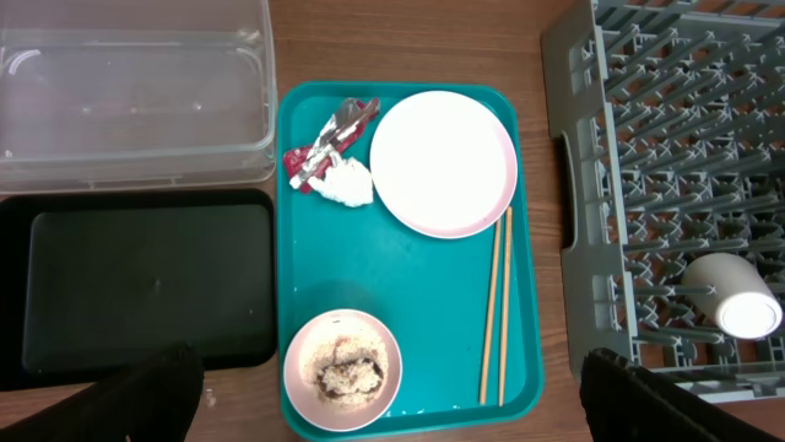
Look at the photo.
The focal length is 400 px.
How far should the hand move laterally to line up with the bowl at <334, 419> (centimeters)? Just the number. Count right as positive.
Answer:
-6.1
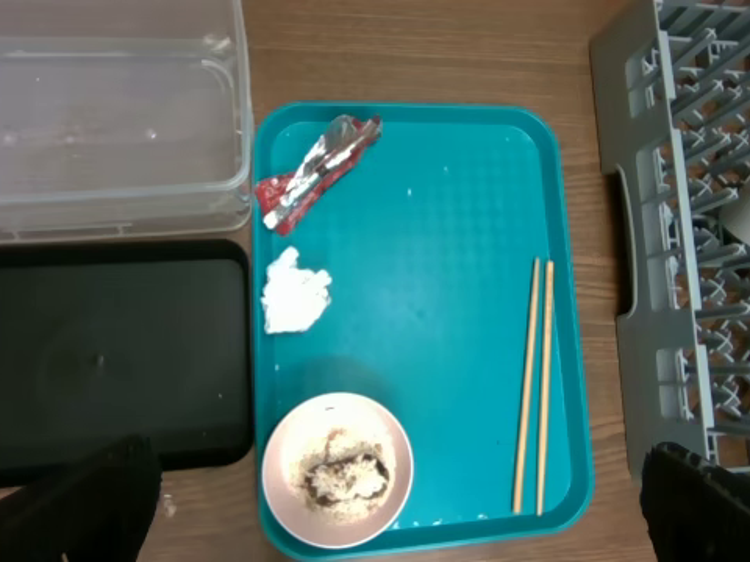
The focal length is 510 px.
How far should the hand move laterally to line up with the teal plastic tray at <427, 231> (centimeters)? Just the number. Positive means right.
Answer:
2.3
